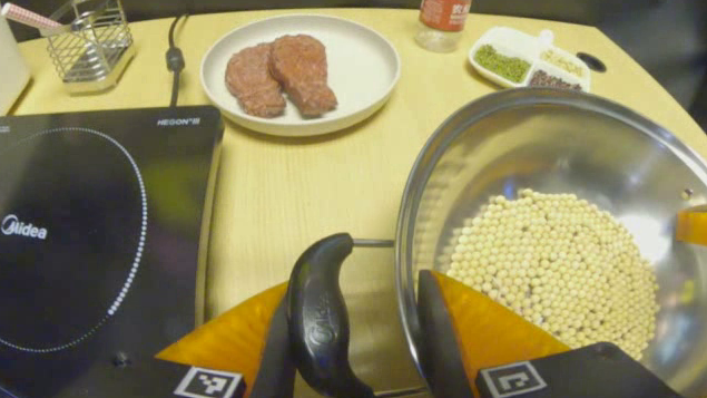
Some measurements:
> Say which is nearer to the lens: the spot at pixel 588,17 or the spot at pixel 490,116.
spot at pixel 490,116
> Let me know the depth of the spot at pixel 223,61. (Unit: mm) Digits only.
355
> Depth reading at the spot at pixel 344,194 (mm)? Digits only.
289
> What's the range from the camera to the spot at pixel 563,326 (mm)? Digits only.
190
